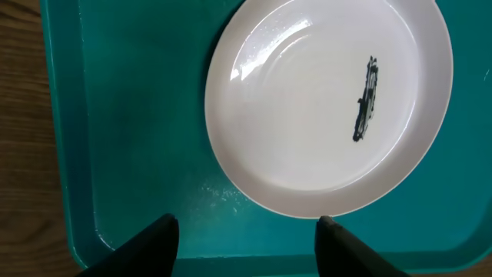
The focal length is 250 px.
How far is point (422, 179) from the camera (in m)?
0.231
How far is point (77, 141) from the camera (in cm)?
17.2
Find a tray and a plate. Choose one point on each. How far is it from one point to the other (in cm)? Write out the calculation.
Tray: pixel (131, 115), depth ≈ 17.8 cm
Plate: pixel (308, 115), depth ≈ 19.4 cm
Gap in the image plane ≈ 13.1 cm
Depth gap = 19.4 − 17.8 = 1.6 cm
Distance = √(gap in the image plane² + depth gap²) = √(13.1² + 1.6²) = 13.2 cm
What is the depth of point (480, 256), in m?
0.255
